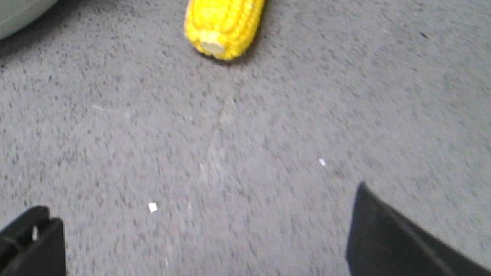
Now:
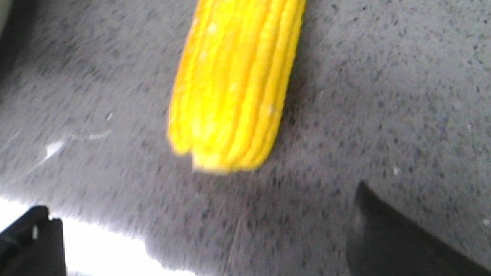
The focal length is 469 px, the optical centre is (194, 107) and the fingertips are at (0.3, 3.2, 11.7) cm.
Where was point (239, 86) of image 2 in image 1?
out of view
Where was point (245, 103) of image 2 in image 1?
out of view
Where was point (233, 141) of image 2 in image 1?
[228, 17]
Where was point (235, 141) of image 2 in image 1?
[229, 18]
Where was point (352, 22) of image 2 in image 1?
out of view
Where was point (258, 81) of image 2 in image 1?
out of view
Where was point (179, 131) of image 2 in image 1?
[193, 17]
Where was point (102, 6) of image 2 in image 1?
out of view
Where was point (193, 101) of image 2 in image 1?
out of view
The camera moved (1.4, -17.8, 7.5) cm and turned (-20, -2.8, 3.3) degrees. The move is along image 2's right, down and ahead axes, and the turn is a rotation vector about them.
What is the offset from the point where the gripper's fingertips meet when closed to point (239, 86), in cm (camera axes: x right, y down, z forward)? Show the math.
Match in image 1: out of view, so can't triangulate
Depth ≈ 20.0 cm
Right of the camera = (x − centre x) × depth / focal length = (239 − 194) × 20.0 / 469 = 1.9 cm
Down from the camera = (y − centre y) × depth / focal length = (86 − 107) × 20.0 / 469 = -0.9 cm
Offset = (right, down, depth) − fingertips = (1.9, -0.9, 20.0) − (0.3, 3.2, 11.7) = (1.6, -4.1, 8.3) cm
Is that point where the fingertips would close? no
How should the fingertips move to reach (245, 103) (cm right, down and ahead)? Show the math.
Match in image 1: out of view, so can't triangulate
Depth ≈ 19.9 cm
Right of the camera = (x − centre x) × depth / focal length = (245 − 194) × 19.9 / 469 = 2.2 cm
Down from the camera = (y − centre y) × depth / focal length = (103 − 107) × 19.9 / 469 = -0.2 cm
Offset = (right, down, depth) − fingertips = (2.2, -0.2, 19.9) − (0.3, 3.2, 11.7) = (1.9, -3.4, 8.2) cm
Is that point where the fingertips would close? no
